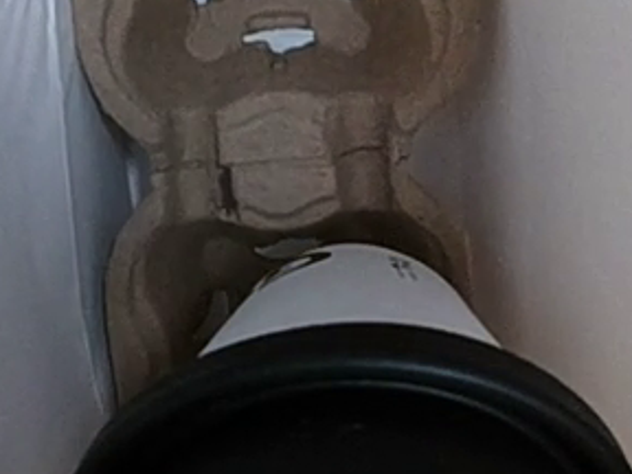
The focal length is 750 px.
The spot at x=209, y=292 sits 0.20 m from the camera.
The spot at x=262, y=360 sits 0.09 m from the camera.
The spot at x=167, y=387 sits 0.09 m from the camera.
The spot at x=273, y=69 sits 0.19 m from the camera.
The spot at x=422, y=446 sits 0.08 m from the camera.
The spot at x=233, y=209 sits 0.20 m from the camera.
